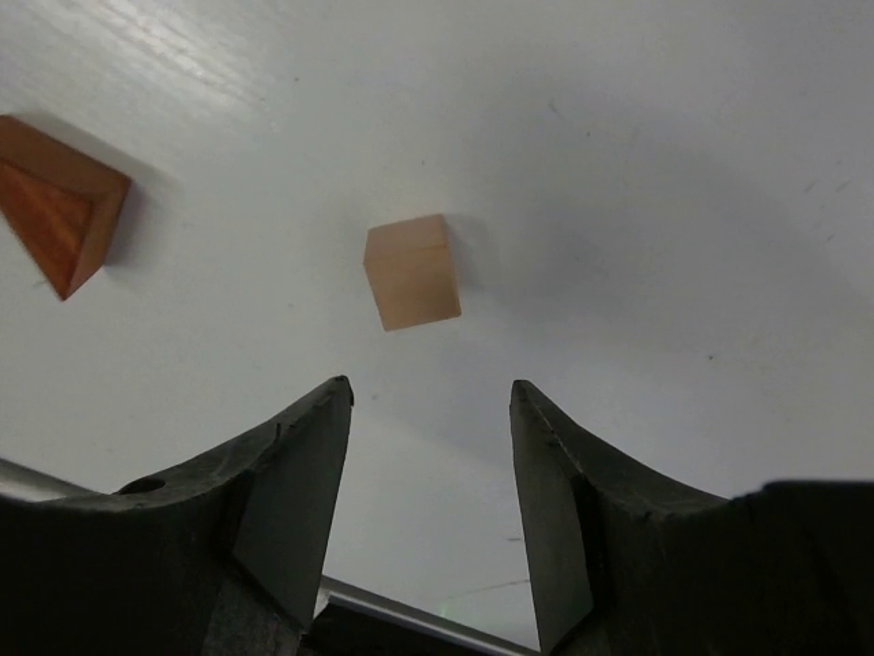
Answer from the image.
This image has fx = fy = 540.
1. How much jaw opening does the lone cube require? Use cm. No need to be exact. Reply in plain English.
To grasp the lone cube, the gripper must open about 3 cm.
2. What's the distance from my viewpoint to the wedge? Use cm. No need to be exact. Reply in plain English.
The range from the camera to the wedge is 17 cm.
